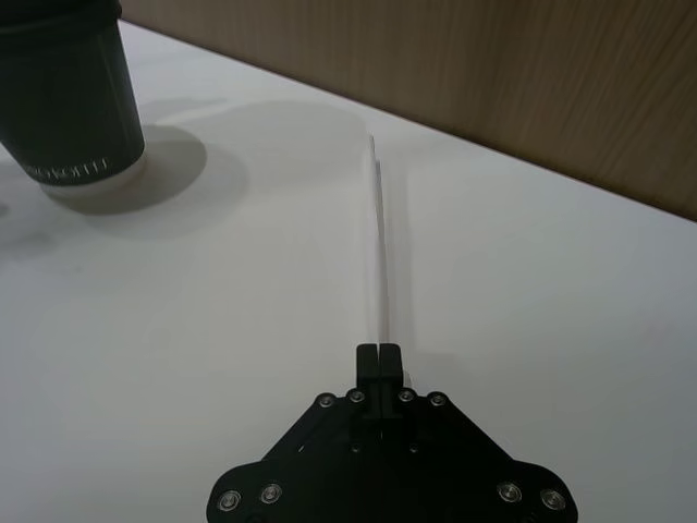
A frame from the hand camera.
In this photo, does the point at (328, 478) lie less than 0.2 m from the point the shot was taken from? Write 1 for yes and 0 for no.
1
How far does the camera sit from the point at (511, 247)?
around 0.227 m
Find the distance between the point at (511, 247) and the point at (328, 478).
around 0.162 m
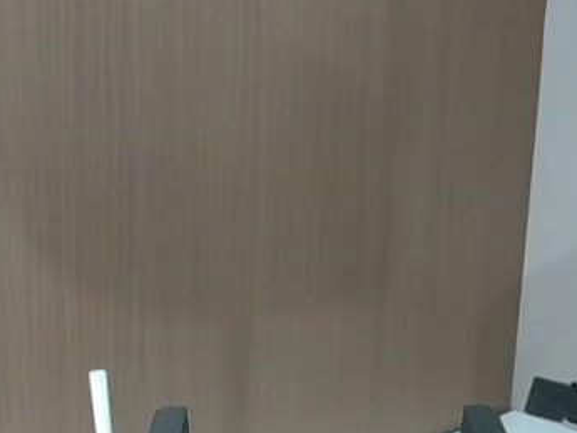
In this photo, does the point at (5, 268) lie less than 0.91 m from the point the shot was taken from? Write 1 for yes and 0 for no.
1
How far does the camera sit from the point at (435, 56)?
around 0.682 m
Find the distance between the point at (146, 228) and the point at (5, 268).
around 0.104 m
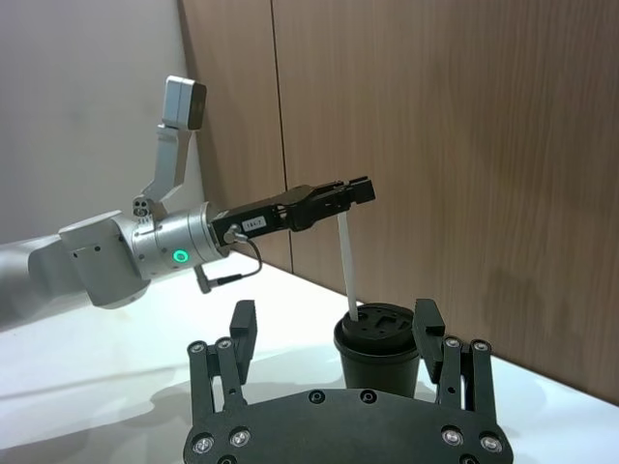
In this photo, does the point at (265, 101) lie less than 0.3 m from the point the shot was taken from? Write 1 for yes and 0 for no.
0
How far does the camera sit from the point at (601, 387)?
around 0.387 m
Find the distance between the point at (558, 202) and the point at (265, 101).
around 0.519 m
